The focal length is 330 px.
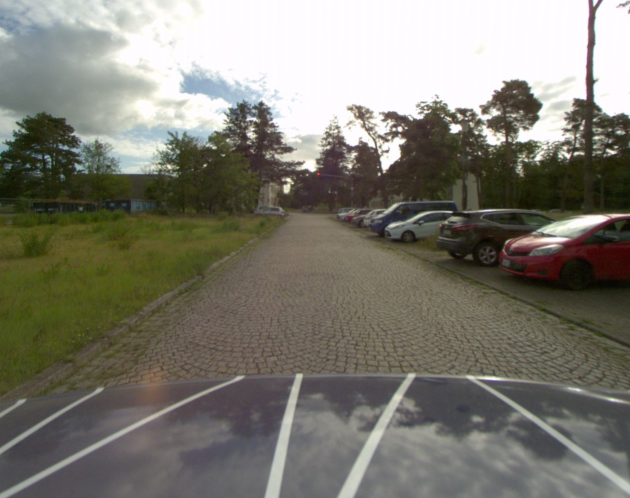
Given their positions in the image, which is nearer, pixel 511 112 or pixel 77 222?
pixel 77 222

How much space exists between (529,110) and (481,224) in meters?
38.0

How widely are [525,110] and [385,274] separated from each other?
135 feet

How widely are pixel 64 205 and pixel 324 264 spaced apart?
1349 inches

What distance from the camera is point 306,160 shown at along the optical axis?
61.8 metres

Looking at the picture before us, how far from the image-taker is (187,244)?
13.3m

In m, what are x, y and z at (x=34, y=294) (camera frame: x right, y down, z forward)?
(-5.07, 0.81, 5.89)

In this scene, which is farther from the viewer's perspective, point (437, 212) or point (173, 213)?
point (173, 213)

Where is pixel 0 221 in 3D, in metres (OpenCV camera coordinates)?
(-18.18, -1.56, 18.24)

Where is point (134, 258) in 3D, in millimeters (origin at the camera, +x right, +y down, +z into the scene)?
(-5528, 279, 9970)

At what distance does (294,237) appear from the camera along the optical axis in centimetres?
1793

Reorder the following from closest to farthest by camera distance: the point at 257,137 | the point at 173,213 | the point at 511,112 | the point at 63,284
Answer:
the point at 63,284, the point at 173,213, the point at 511,112, the point at 257,137

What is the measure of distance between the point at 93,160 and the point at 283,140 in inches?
1392

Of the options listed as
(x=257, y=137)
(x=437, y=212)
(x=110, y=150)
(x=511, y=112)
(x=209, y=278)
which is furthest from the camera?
(x=110, y=150)

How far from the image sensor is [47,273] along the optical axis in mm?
7818

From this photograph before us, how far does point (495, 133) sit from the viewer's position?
59835 mm

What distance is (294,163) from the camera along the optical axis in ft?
198

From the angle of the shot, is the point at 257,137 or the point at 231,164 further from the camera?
the point at 257,137

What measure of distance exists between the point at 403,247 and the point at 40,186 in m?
67.9

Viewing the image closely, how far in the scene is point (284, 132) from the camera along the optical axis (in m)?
62.9

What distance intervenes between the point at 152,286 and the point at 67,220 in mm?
18178

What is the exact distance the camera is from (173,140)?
3855 centimetres

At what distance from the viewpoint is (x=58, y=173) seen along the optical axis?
55.5 m
